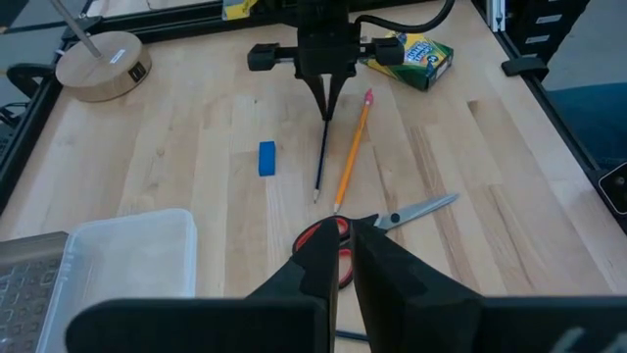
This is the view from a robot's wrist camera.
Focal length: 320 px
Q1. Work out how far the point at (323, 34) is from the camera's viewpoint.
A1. ~31.6 centimetres.

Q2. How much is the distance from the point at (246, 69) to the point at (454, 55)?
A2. ~31.9 centimetres.

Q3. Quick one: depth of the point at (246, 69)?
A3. ~51.4 centimetres.

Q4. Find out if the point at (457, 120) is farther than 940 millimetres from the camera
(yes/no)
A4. No.

